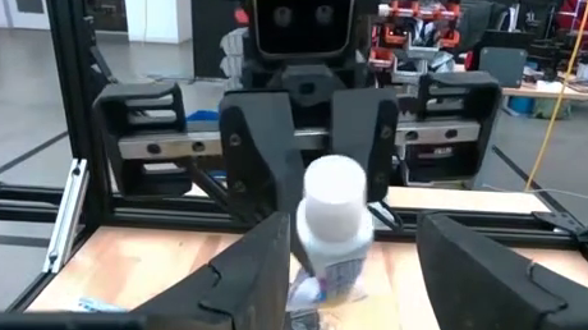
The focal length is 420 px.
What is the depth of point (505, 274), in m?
0.070
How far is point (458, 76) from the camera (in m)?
0.194
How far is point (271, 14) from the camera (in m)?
0.182
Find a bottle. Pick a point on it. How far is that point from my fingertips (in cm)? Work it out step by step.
Where the fingertips would meet: pixel (354, 229), depth ≈ 10.9 cm
Bottle: pixel (334, 219), depth ≈ 11.4 cm
Forward = object depth - fingertip depth = 11.4 - 10.9 = 0.5 cm
Right of the fingertips ≈ -0.5 cm
Down from the fingertips ≈ -0.2 cm
Straight-line distance = √(forward² + right² + down²) = √(0.5² + (-0.5)² + (-0.2)²) = 0.7 cm
